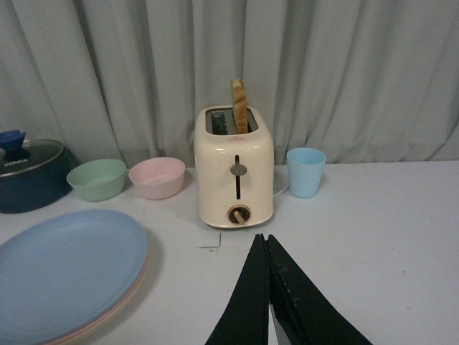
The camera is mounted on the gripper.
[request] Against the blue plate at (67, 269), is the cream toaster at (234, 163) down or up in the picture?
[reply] up
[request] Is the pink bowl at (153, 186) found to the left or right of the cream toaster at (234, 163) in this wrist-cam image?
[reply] left
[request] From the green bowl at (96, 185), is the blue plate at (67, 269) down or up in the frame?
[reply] down
